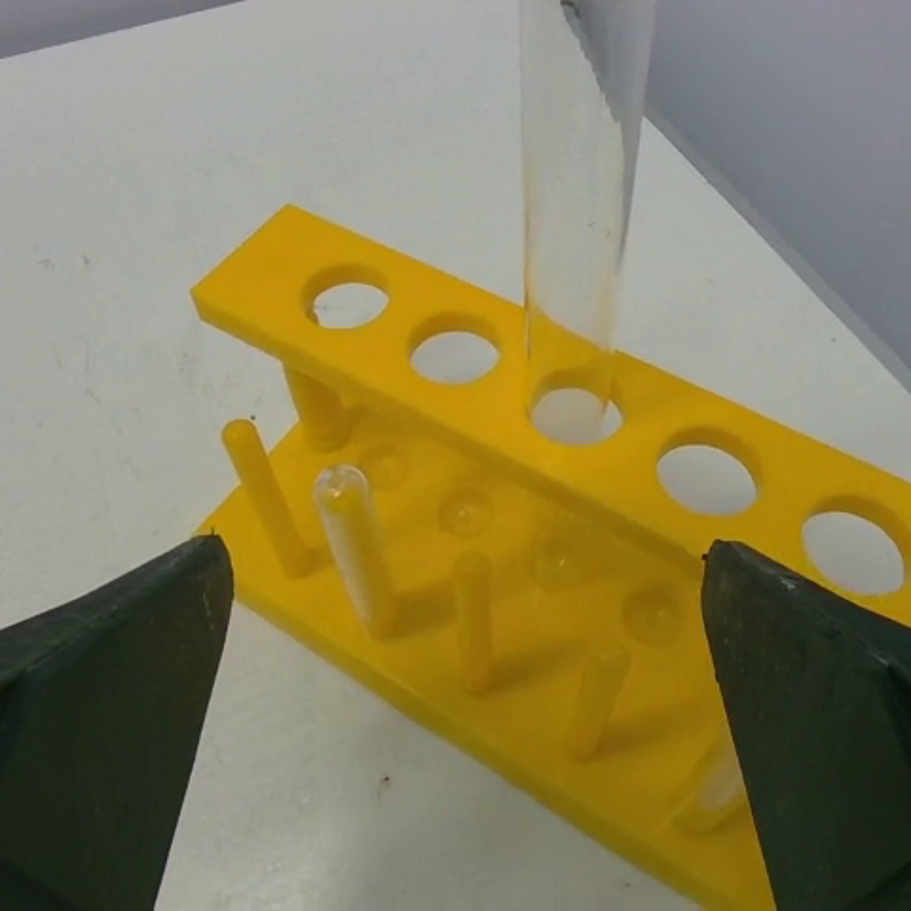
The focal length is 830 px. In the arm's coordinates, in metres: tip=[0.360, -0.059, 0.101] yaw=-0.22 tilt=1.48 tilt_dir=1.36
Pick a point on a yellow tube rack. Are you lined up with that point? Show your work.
Yellow tube rack: pixel (538, 646)
Where the gripper would land if lowered vertically: (476, 708)
Error right in the image ≈ 0.017 m
Error up in the image ≈ 0.017 m
Image right, in the arm's axes = (cos(yaw), sin(yaw)) = (cos(-0.22), sin(-0.22)) = (0.976, -0.218)
Image up, in the arm's axes = (-sin(yaw), cos(yaw)) = (0.218, 0.976)
Move = error right × image right + error up × image up = 0.017 × (0.976, -0.218) + 0.017 × (0.218, 0.976) = (0.020, 0.013) m
Goal = tip + move = (0.360, -0.059) + (0.020, 0.013) = (0.380, -0.046) m
Distance to move = √(0.020² + 0.013²) = 0.024 m
Lined up (within 0.02 m)? 0.024 ≥ 0.02, so no
